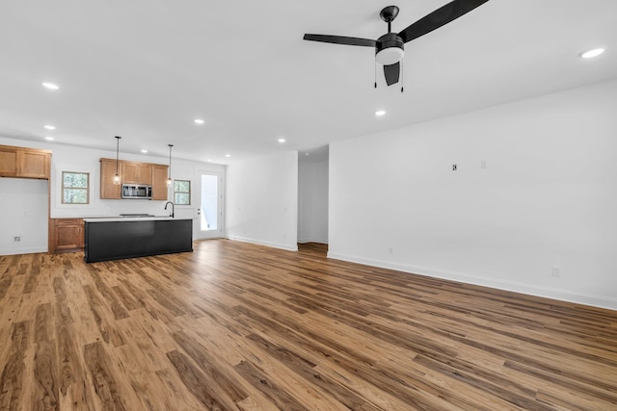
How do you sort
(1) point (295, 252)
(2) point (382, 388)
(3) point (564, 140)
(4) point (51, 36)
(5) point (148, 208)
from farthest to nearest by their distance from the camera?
1. (5) point (148, 208)
2. (1) point (295, 252)
3. (3) point (564, 140)
4. (4) point (51, 36)
5. (2) point (382, 388)

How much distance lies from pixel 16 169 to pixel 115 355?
6715 mm

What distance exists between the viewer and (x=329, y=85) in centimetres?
325

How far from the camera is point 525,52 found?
8.41 feet

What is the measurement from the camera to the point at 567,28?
7.25ft

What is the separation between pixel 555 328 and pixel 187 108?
5541 mm

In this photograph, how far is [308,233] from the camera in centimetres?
910

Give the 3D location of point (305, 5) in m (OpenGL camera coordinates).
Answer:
(-0.03, 1.55, -1.96)

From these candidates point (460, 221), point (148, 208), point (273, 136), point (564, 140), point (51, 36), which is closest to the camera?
point (51, 36)

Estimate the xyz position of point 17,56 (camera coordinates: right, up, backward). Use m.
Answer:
(-3.04, 1.56, -2.65)

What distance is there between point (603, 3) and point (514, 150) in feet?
7.00

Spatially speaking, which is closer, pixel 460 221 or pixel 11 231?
pixel 460 221

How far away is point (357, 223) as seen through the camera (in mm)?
5668

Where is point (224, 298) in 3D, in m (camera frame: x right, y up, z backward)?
(-1.12, -1.24, -3.36)

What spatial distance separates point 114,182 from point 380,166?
284 inches

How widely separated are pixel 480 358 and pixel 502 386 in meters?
0.33

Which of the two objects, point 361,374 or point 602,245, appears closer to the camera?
point 361,374

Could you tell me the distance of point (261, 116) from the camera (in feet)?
14.7

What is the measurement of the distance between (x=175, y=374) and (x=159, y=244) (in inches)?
206

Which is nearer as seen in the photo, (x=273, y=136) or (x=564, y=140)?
(x=564, y=140)

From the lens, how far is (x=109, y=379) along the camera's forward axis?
180cm

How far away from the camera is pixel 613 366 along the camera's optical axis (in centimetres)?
202

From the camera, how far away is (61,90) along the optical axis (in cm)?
346
